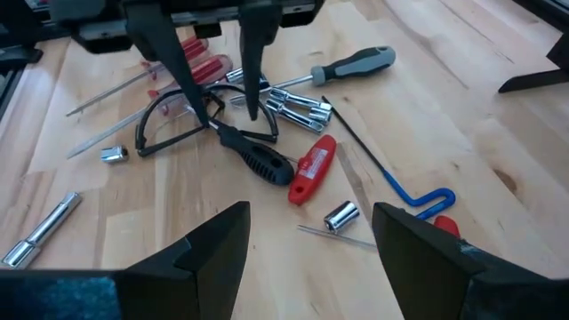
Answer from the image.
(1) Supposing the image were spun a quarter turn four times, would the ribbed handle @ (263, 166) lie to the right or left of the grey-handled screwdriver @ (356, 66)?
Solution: left
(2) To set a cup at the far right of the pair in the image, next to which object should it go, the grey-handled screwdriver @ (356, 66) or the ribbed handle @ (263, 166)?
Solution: the grey-handled screwdriver
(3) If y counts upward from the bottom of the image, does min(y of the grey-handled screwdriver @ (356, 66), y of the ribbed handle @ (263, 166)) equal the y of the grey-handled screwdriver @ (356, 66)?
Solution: no
